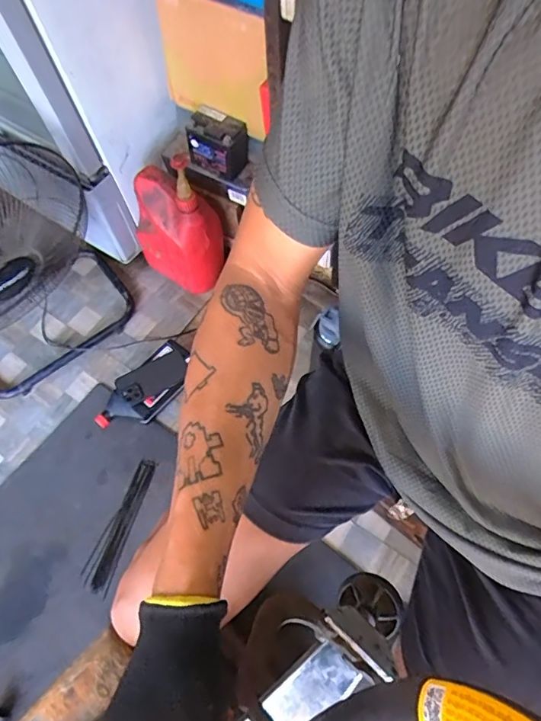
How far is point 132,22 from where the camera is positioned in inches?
36.00

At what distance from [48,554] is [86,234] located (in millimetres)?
718

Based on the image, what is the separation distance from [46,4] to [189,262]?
53.0 cm

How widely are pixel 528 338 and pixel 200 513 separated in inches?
8.68

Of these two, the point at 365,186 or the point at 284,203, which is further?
the point at 284,203

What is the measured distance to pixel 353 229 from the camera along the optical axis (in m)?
0.312

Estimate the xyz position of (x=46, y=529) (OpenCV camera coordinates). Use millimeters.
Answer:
(-482, 363, 1021)

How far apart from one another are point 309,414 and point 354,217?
287 millimetres

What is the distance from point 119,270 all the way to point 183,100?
0.470 metres

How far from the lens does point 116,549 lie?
1010 mm

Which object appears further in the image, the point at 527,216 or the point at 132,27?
the point at 132,27

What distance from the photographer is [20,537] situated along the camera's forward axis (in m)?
1.019

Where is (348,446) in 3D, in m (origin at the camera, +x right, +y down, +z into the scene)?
(0.087, 0.096, 0.529)

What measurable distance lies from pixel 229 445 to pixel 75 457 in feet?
2.989

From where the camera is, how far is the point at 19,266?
0.906m

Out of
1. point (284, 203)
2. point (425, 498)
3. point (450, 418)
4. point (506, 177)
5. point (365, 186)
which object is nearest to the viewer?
point (506, 177)

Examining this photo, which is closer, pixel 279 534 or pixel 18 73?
pixel 279 534

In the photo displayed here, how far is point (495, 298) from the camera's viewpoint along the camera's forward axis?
26.7 centimetres

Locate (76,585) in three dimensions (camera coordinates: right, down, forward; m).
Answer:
(-0.402, 0.466, 0.982)

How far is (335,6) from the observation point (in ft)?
0.791

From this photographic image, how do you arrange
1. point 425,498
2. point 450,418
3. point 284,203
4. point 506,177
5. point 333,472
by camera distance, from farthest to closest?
point 333,472 > point 425,498 > point 450,418 > point 284,203 > point 506,177

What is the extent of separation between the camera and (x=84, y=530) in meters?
1.017

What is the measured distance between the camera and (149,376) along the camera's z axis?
1104mm
